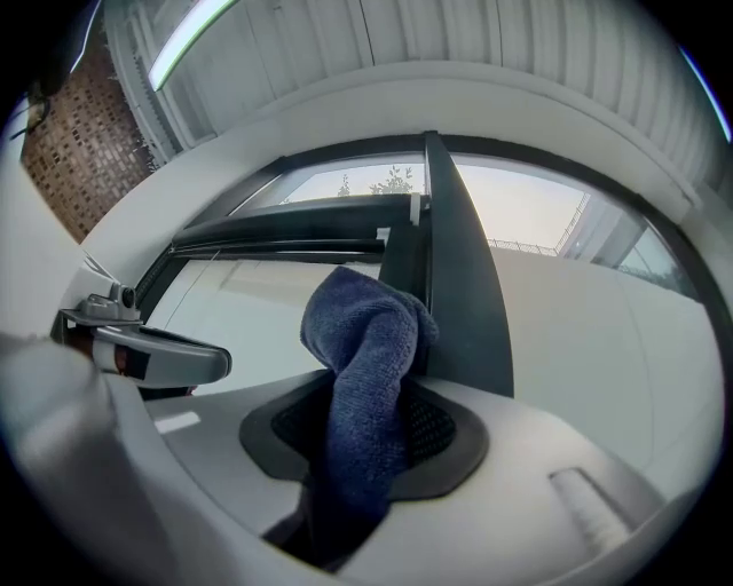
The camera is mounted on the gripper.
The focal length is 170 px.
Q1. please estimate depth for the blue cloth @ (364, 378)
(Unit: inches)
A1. 3.0

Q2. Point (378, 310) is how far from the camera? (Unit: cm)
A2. 10.0

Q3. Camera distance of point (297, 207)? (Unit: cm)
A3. 24.1

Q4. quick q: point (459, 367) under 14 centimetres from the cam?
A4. Yes

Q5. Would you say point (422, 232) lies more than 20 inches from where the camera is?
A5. No

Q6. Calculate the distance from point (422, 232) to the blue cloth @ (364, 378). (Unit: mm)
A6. 162

